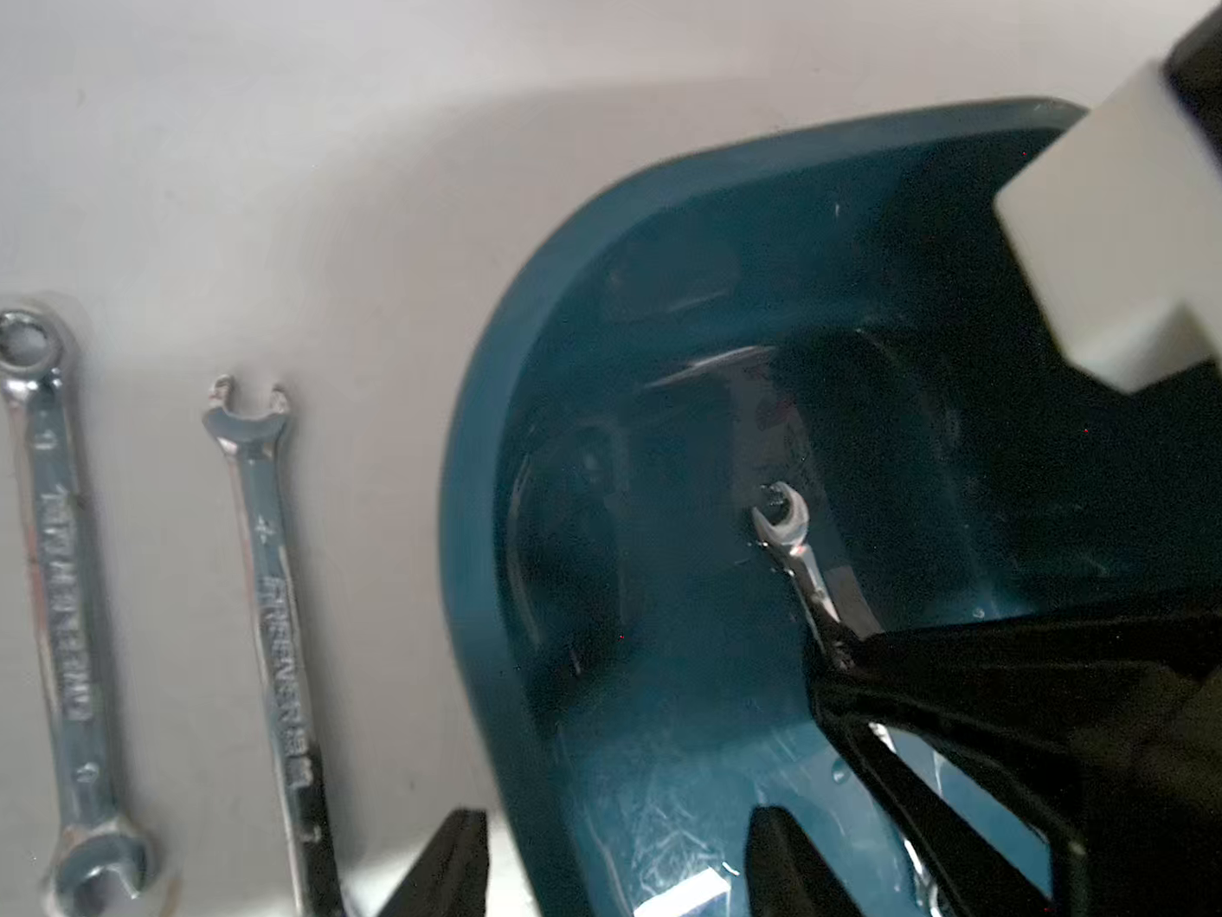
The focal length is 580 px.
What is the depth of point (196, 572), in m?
0.108
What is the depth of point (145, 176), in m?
0.111
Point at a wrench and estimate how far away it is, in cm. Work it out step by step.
Pixel: (22, 340)
Endpoints: (30, 310), (100, 910)
Size in the image = √((100 − 30)² + (910 − 310)²) = 604 px
Real size ≈ 9.9 cm
Distance = focal length × real size / size in the image = 580 × 9.9 / 604 = 9.5 cm
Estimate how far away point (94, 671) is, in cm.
10.2
